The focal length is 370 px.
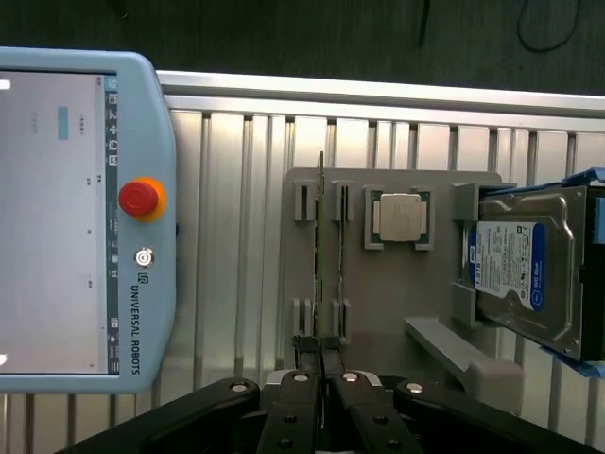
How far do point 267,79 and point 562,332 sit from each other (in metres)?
0.310

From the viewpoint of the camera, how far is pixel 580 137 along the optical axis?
0.367 m

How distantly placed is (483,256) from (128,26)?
1293 millimetres

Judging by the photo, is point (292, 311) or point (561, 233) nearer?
point (561, 233)

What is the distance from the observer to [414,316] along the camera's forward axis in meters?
0.358

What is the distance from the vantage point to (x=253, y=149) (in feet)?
1.169

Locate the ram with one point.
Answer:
(320, 246)

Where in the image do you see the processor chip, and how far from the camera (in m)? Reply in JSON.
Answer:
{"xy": [399, 217], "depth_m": 0.340}

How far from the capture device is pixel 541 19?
1236 mm

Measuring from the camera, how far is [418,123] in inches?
14.27

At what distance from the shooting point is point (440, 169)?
36.1 cm

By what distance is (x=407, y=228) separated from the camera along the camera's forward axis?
34.1cm

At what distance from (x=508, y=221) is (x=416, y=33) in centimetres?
115.3

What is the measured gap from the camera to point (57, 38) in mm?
1158

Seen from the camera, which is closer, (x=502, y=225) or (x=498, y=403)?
(x=498, y=403)

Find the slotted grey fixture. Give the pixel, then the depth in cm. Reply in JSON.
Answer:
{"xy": [378, 293], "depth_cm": 35.5}

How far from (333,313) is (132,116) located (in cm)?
24.5

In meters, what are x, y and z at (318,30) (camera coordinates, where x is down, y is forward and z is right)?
(-0.647, 1.193, 0.053)

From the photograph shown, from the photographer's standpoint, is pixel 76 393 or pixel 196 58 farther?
pixel 196 58

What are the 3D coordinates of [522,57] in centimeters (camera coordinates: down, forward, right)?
(-58.4, 123.4, 74.0)
